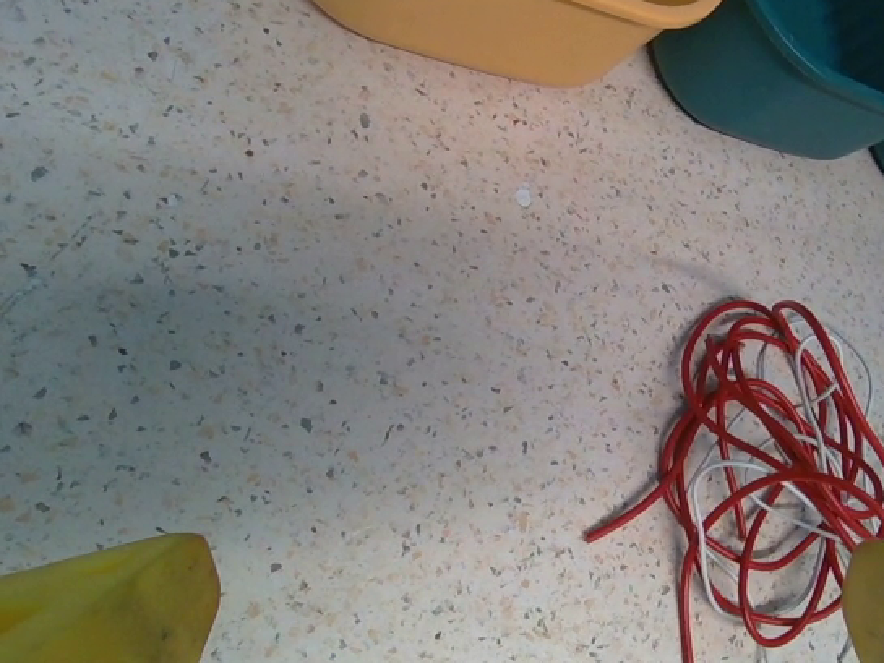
Prompt: What left-right shift would put the TCP in line with the orange bin at pixel (549, 18)? Use centimetres.
Response: Right by 0.5 cm

Prompt: How should I move, left or right, to get my gripper in line with the teal plastic bin at pixel (878, 26)?
Response: Right

Prompt: How much approach distance remains between the fingertips and the orange bin at pixel (549, 18)? Use centimetres.
Response: 15.9 cm

Prompt: How far is the orange bin at pixel (549, 18) from the tool's pointing line, up or down, in the wrist camera image? Use centimetres.
Response: Up by 7.3 cm

Prompt: Along the direction of approach, how far does the teal plastic bin at pixel (878, 26) lie ahead of the tips? Use centimetres.
Response: 32.2 cm

